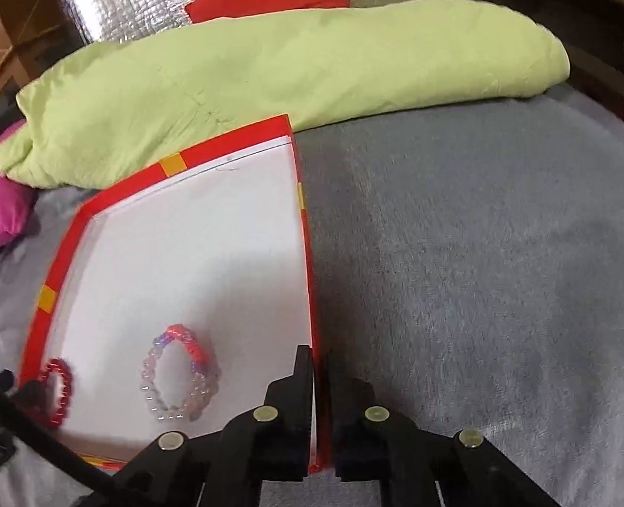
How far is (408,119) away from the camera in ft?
0.877

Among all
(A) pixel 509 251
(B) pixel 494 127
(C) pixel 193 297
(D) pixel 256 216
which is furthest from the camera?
(B) pixel 494 127

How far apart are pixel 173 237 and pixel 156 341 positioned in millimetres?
90

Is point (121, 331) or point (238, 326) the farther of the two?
point (121, 331)

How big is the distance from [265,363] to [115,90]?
1.158 feet

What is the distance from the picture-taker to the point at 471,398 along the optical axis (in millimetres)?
113

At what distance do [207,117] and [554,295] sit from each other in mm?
343

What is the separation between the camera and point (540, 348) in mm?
116

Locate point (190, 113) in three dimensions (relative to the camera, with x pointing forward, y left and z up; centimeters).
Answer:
(29.1, 13.2, 15.6)

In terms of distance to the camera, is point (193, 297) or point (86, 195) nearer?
point (193, 297)

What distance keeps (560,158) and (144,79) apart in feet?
1.413

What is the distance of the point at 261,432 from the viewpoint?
0.070m

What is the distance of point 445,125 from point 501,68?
0.327 ft

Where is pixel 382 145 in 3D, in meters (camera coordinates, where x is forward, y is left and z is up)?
(0.245, -0.060, 0.093)

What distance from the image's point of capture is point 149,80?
0.269 metres

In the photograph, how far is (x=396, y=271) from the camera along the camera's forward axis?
165 mm

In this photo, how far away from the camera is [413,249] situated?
0.172m

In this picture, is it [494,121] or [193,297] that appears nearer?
[193,297]

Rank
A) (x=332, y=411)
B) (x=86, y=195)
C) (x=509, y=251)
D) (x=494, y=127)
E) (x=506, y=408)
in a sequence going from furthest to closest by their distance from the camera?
(x=86, y=195) > (x=494, y=127) > (x=509, y=251) > (x=506, y=408) > (x=332, y=411)

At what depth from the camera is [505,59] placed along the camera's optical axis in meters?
0.215

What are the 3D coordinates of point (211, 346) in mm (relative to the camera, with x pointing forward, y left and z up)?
(156, 56, -50)

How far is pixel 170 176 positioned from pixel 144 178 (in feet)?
0.104

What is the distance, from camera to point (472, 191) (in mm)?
191
